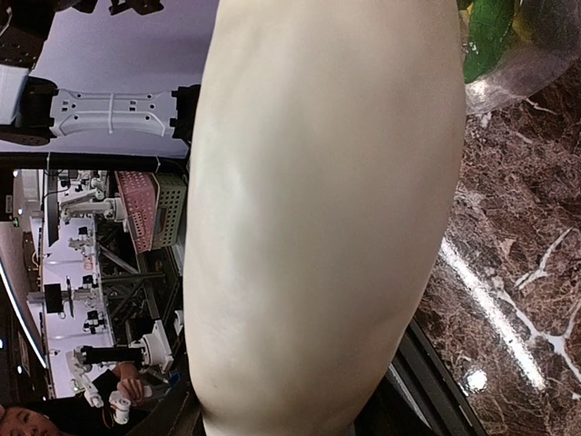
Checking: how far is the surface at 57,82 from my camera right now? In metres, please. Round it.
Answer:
0.49
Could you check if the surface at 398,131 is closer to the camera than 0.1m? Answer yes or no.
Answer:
Yes
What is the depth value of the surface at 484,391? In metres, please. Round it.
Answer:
0.23
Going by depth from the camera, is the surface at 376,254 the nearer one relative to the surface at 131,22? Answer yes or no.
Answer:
Yes
